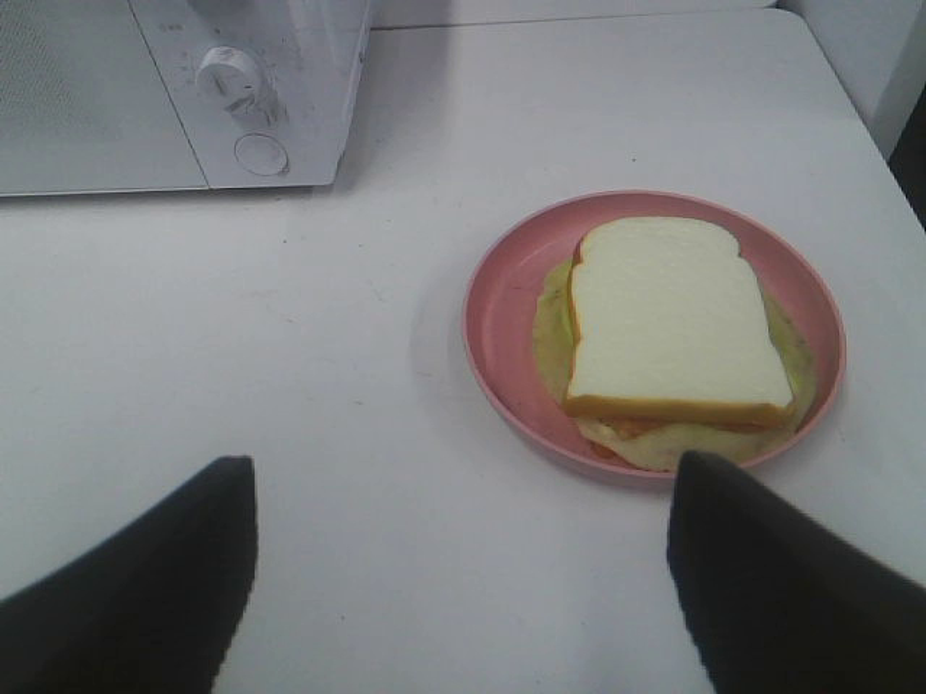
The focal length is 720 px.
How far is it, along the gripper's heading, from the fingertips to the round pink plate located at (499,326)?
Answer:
approximately 31.2 cm
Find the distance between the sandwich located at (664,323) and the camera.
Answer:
approximately 38.5 cm
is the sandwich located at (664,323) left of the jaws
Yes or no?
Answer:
no
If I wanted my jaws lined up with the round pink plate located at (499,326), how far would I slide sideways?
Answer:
right: 2.9 cm
